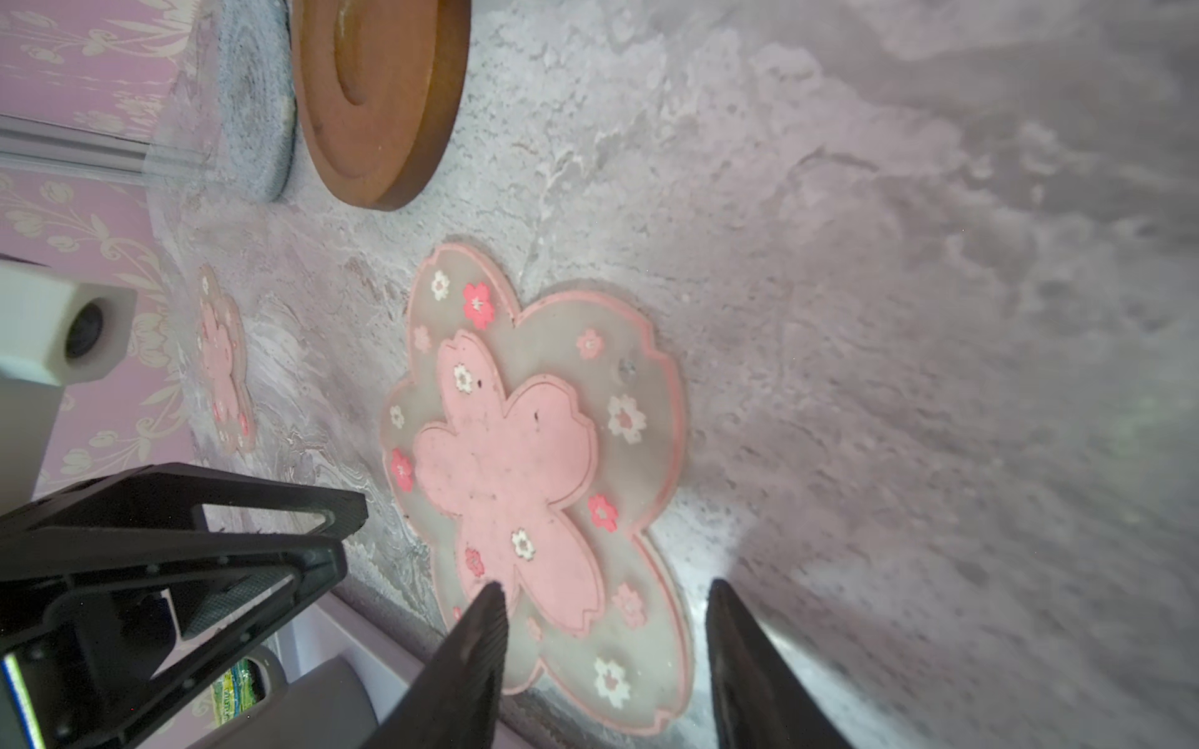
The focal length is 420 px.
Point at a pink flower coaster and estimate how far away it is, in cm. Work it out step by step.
Pixel: (222, 339)
Opposite edges: (211, 268), (235, 451)
Apparent span = √((235 - 211)² + (451 - 268)²) = 185 px
Actual span ≈ 14.8 cm
Depth = focal length × actual span / apparent span = 420 × 14.8 / 185 = 33.6 cm
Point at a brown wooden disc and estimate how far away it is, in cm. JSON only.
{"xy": [376, 53], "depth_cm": 14.6}
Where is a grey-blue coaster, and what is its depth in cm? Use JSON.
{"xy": [256, 95], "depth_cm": 22.2}
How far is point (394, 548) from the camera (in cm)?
20.6
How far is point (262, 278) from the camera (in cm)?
27.5
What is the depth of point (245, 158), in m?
0.246
